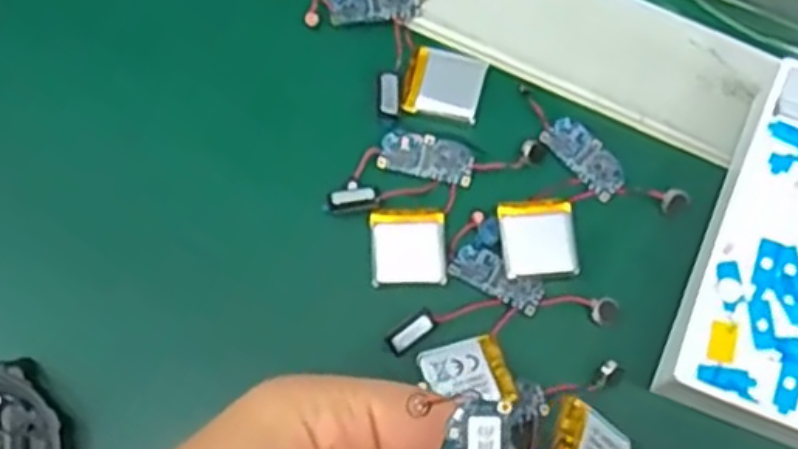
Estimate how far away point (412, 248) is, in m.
0.265
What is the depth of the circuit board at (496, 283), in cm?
26.7
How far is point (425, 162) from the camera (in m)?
0.273
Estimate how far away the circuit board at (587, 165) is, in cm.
27.6
